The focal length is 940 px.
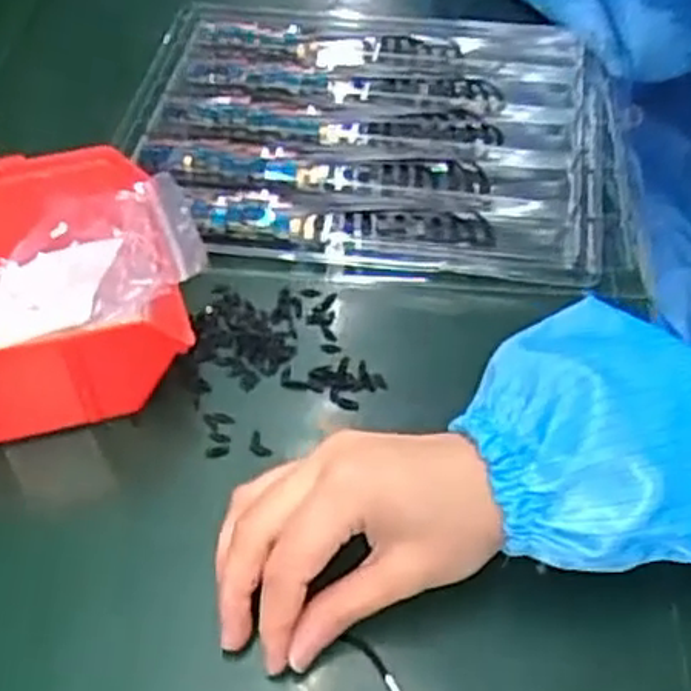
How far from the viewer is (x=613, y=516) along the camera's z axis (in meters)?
0.337

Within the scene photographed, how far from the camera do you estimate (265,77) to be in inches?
22.92

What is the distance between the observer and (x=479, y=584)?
35.9 cm

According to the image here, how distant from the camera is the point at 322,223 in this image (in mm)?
493

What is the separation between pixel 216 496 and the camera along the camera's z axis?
40.3 cm

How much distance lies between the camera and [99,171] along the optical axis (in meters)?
0.463

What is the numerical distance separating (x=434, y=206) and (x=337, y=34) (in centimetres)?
18.1

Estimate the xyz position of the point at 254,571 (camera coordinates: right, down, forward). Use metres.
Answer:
(-0.034, 0.084, 0.346)

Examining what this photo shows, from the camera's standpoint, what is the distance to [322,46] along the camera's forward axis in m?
0.606

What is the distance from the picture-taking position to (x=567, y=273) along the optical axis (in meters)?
0.474

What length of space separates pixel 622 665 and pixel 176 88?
417mm

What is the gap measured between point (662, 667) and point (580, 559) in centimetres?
5.2

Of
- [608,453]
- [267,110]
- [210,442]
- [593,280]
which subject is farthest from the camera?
[267,110]

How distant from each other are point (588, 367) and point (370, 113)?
0.837ft

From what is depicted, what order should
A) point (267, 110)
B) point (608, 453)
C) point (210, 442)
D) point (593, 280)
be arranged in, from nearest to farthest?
point (608, 453) < point (210, 442) < point (593, 280) < point (267, 110)

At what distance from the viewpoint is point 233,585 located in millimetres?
348

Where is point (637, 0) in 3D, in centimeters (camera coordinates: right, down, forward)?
(17.6, -20.8, 58.5)

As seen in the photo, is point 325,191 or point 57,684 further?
point 325,191

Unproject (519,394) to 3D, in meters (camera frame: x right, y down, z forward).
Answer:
(0.065, 0.019, 0.359)

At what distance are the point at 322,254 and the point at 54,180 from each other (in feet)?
0.454

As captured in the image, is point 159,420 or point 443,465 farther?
point 159,420

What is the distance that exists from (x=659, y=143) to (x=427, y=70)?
325 mm

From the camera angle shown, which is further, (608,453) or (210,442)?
(210,442)
